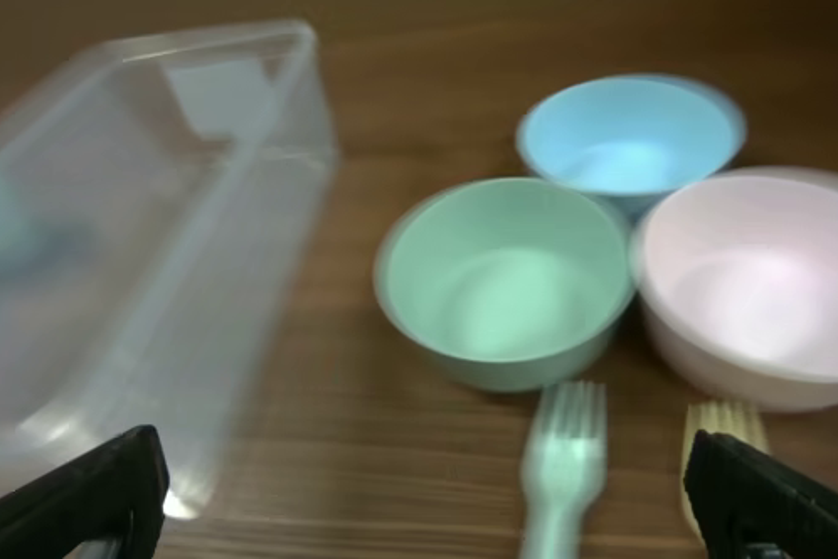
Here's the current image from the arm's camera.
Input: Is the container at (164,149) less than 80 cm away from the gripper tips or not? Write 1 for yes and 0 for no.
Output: 1
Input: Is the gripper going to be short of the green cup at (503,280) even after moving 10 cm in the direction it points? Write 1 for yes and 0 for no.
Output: 1
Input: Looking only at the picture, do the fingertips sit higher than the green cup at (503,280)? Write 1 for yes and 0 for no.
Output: 0
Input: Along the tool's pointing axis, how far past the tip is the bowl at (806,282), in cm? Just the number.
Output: 17.3
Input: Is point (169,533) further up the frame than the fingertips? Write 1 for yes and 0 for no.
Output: 0
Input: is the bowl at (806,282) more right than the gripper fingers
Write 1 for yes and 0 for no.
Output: 1
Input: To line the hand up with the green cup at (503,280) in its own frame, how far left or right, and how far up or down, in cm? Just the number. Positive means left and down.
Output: [-3.4, 7.2]
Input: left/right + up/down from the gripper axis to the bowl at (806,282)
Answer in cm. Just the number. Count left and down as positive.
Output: [-18.4, 5.6]
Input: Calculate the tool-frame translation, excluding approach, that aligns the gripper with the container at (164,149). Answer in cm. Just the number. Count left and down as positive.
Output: [23.0, 3.6]
